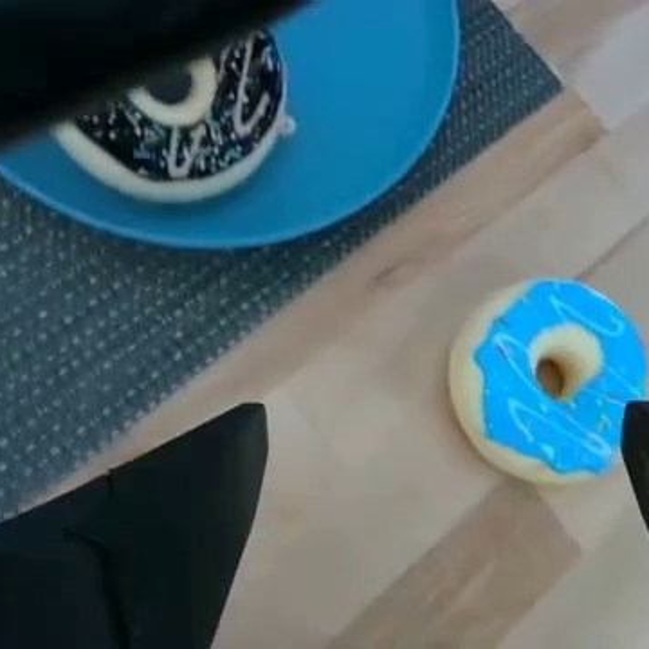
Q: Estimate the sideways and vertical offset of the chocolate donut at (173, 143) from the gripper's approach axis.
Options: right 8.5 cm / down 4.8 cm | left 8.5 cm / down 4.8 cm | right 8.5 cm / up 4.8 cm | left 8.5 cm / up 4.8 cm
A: left 8.5 cm / up 4.8 cm
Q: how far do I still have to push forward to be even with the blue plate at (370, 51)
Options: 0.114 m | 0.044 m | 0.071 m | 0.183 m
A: 0.183 m
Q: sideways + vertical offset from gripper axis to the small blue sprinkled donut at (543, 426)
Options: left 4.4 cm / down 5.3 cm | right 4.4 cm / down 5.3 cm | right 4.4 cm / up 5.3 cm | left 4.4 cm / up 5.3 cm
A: right 4.4 cm / down 5.3 cm
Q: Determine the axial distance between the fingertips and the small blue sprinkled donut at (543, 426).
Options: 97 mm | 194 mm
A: 97 mm
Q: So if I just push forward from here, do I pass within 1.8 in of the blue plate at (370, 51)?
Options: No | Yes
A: No
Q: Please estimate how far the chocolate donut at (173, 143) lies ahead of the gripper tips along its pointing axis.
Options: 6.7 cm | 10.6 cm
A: 10.6 cm
